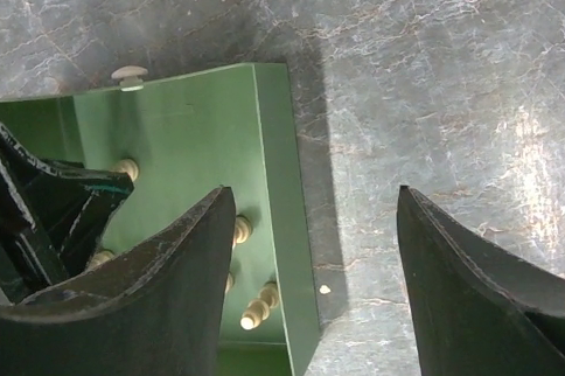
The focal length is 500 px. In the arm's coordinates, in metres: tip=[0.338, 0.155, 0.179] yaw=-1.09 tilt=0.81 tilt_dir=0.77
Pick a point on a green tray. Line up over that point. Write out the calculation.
Green tray: pixel (204, 129)
Spot straight below the gripper: (393, 138)
Offset right in the image ≈ -0.127 m
Offset up in the image ≈ 0.004 m
Image right, in the arm's axes = (cos(yaw), sin(yaw)) = (cos(-1.09), sin(-1.09)) = (0.462, -0.887)
Image up, in the arm's axes = (-sin(yaw), cos(yaw)) = (0.887, 0.462)
Move = offset right × image right + offset up × image up = -0.127 × (0.462, -0.887) + 0.004 × (0.887, 0.462) = (-0.055, 0.114) m
Target = tip + move = (0.338, 0.155) + (-0.055, 0.114) = (0.283, 0.269) m
Distance to move = √((-0.055)² + 0.114²) = 0.127 m
Lined up to begin with (within 0.02 m)? 0.127 ≥ 0.02, so no
